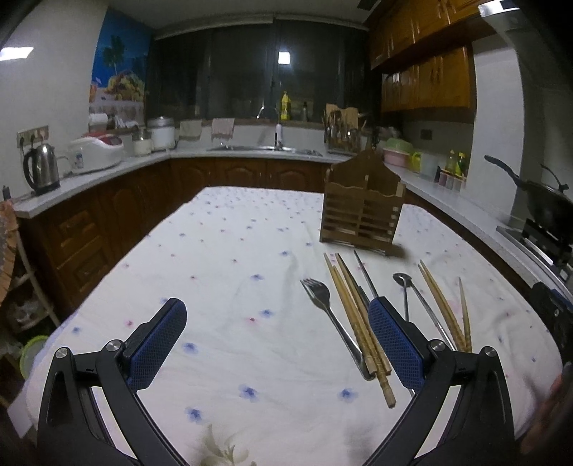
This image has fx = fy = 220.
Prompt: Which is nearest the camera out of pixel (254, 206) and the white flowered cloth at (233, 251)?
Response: The white flowered cloth at (233, 251)

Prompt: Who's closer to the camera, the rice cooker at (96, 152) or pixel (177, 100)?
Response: The rice cooker at (96, 152)

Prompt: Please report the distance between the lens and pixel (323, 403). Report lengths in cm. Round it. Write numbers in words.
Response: Fifteen centimetres

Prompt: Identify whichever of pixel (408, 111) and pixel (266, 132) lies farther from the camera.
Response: Pixel (266, 132)

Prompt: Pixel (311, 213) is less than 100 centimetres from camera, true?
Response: Yes

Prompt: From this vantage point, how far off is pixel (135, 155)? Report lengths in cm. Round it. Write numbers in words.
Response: One hundred thirty-six centimetres

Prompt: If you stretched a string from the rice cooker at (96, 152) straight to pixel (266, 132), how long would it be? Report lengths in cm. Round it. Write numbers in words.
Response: One hundred thirty-seven centimetres

